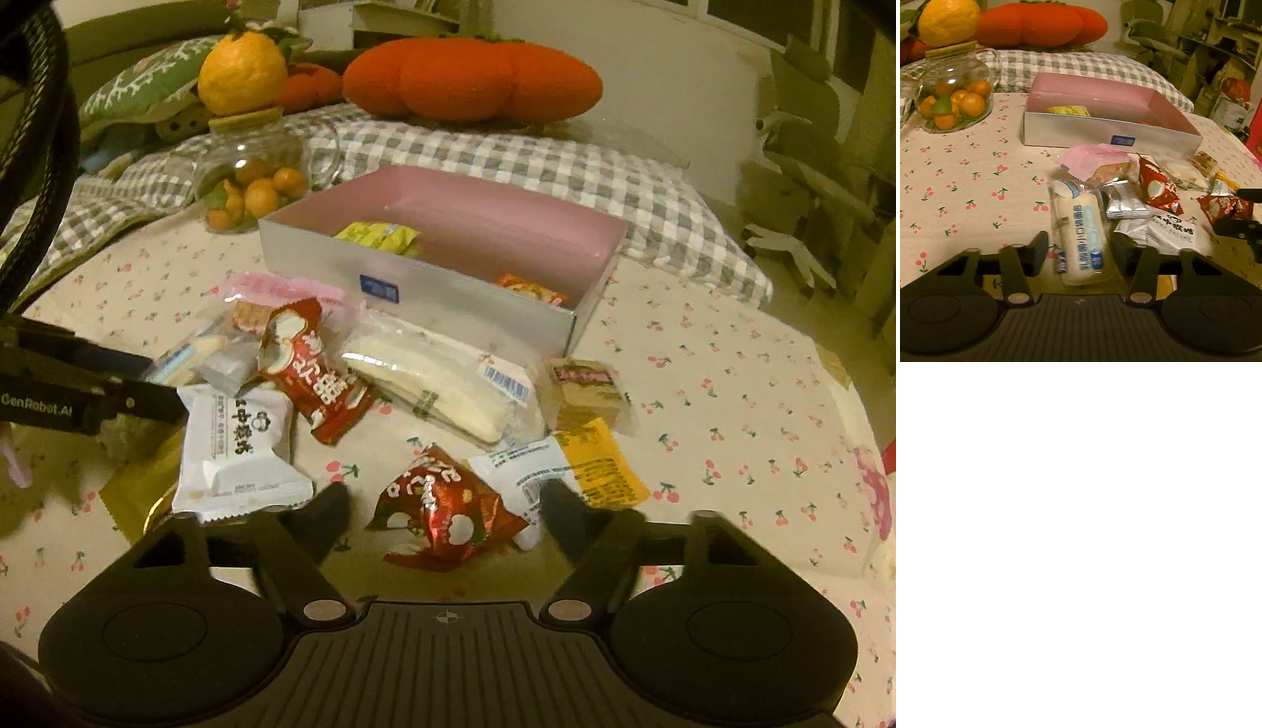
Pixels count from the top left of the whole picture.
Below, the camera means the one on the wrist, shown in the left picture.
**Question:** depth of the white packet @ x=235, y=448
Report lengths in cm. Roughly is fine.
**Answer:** The depth of the white packet @ x=235, y=448 is 16 cm.

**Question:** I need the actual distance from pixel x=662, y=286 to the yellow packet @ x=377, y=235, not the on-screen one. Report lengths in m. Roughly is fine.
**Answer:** Measured point to point, pixel x=662, y=286 and the yellow packet @ x=377, y=235 are 0.26 m apart.

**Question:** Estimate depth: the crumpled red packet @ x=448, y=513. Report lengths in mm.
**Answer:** Seen from the camera, the crumpled red packet @ x=448, y=513 lies at a depth of 134 mm.

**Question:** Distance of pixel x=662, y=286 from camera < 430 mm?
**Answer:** Yes

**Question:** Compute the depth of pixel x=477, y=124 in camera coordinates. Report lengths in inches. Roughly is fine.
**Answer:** Pixel x=477, y=124 appears at a camera distance of 18 in.

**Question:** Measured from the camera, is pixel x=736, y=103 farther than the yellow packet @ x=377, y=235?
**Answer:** Yes

